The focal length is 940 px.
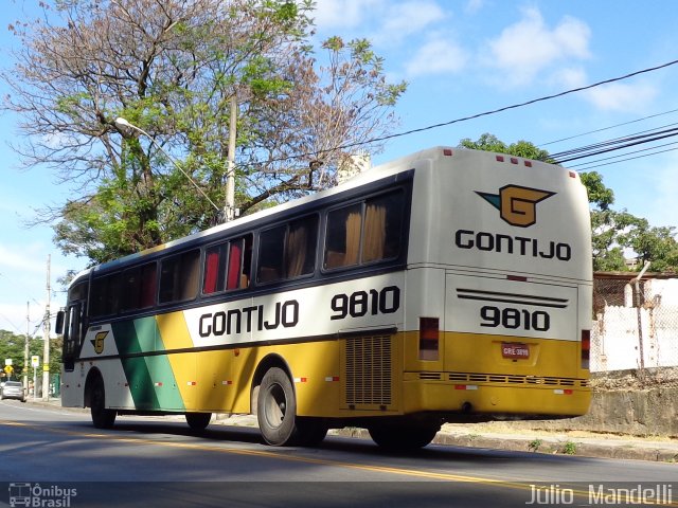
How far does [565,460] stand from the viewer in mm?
11875

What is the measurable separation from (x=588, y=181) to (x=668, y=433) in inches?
1185

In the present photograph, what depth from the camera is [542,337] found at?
11477 millimetres

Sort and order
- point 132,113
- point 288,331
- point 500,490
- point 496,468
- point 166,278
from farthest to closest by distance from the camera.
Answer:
point 132,113 → point 166,278 → point 288,331 → point 496,468 → point 500,490

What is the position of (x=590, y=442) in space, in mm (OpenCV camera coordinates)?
(3971, 2985, 14914)

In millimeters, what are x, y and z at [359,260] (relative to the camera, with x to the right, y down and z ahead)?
(254, 85, 11633)

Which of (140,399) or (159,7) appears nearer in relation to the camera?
(140,399)

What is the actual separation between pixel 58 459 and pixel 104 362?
8395 mm

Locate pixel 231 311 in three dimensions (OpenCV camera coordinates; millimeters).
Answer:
(-1630, 875, 14320)

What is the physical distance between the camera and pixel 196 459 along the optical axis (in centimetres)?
1059

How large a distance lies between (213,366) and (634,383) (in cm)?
753

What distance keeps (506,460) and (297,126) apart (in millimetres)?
21714

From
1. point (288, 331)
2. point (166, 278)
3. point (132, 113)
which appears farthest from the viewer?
point (132, 113)

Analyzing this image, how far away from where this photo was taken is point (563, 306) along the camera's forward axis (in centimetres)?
1173

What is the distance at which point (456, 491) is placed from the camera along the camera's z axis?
777 centimetres

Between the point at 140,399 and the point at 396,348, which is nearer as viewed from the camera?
the point at 396,348

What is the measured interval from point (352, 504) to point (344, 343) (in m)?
4.74

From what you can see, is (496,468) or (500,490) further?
(496,468)

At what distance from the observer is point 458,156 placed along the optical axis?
36.8ft

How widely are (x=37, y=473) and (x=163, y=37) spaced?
23.5 metres

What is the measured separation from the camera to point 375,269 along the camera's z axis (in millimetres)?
11305

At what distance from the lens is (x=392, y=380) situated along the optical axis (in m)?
10.8

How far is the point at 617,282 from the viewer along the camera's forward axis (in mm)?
29172
